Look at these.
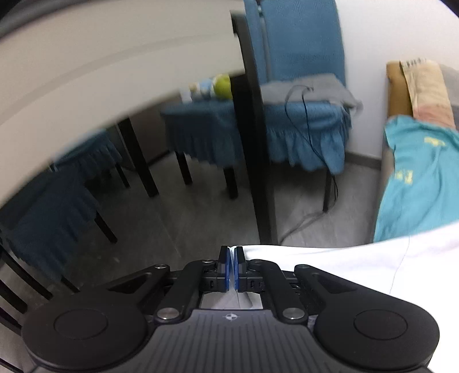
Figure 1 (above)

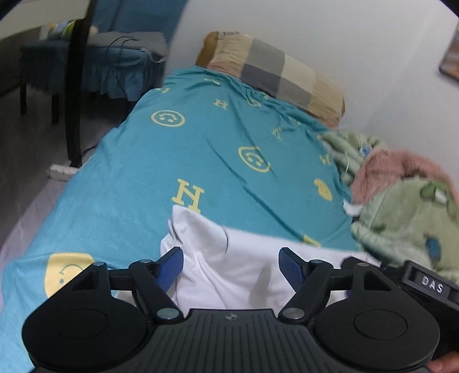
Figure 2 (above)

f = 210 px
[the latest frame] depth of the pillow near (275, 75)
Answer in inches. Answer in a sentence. The camera sees the pillow near (275, 75) at a depth of 32.7 in.
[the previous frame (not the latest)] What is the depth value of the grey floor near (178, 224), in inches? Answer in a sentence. The z-distance from the camera to the grey floor near (178, 224) is 39.4 in.
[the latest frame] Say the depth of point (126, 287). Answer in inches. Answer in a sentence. Point (126, 287) is at a depth of 3.3 in.
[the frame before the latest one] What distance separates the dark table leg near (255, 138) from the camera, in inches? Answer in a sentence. Along the camera's viewing axis, the dark table leg near (255, 138) is 22.8 in out.
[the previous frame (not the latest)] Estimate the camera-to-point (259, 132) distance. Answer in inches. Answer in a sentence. The range from the camera to point (259, 132) is 22.6 in.
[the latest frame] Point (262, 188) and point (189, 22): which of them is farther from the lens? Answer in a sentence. Between point (262, 188) and point (189, 22), the one lying at greater depth is point (189, 22).
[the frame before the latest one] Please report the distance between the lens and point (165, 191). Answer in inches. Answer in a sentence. The depth of point (165, 191) is 49.4 in.
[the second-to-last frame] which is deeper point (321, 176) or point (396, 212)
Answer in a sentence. Given point (321, 176) and point (396, 212), the farther one from the lens is point (321, 176).
